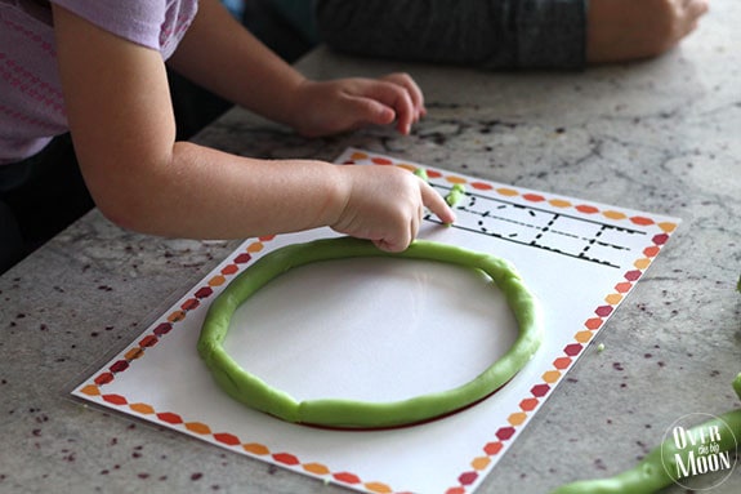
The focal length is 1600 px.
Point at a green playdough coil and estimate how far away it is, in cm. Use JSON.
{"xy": [353, 408], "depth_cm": 76.2}
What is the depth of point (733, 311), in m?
0.831
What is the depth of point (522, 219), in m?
0.921
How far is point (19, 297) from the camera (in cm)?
87.0
